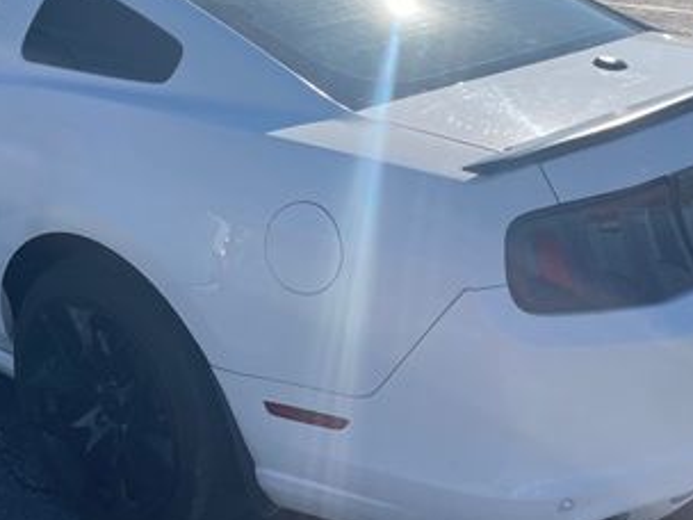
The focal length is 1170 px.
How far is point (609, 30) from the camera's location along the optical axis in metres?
3.43

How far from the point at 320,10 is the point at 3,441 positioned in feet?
5.37

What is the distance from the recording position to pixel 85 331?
9.62 ft

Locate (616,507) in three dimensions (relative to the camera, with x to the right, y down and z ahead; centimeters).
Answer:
(53, 49, 243)

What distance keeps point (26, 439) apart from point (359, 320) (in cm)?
157

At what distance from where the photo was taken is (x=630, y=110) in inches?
103

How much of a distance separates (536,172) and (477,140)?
0.16m

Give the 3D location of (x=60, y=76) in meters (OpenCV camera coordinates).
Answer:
(-0.74, -0.48, 2.98)

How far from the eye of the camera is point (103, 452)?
3.00 metres

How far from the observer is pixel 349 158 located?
96.9 inches

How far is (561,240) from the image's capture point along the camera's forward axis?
7.81ft

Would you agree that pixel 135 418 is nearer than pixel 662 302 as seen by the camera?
No

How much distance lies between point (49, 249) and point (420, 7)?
1185 millimetres

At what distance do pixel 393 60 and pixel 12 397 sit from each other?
1.79 metres

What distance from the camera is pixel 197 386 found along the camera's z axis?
2706 millimetres

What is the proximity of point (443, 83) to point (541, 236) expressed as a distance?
1.95 feet

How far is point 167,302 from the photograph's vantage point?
2721mm

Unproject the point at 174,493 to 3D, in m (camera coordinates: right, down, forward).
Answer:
(-0.42, 0.56, 2.83)

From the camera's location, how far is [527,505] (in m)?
2.40
